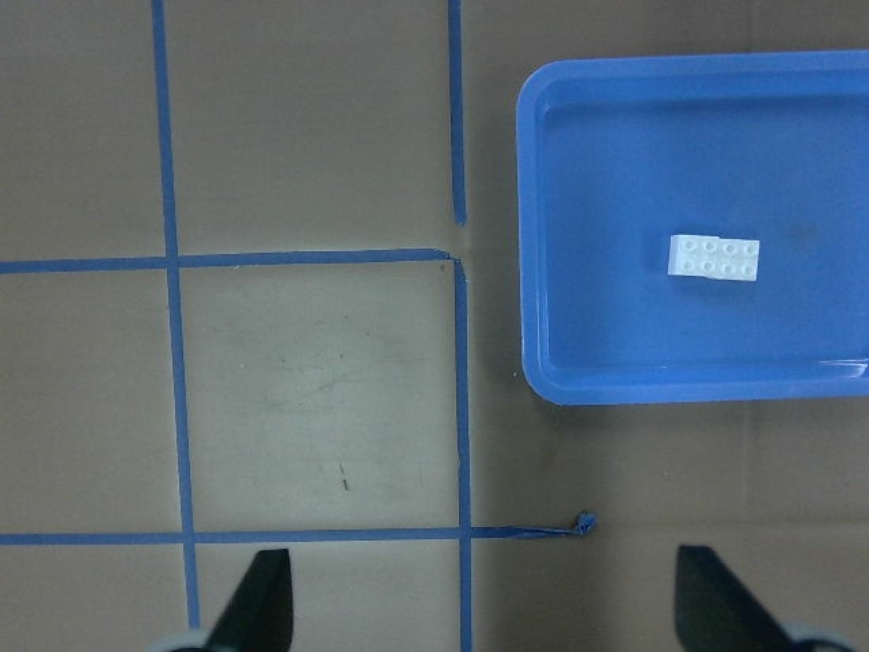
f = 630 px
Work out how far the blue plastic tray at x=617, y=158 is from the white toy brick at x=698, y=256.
It comes to 10.2 centimetres.

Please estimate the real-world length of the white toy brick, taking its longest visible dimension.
6.8 centimetres, roughly.

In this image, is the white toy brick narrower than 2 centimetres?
no

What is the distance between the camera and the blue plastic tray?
Depth: 51.2 centimetres.

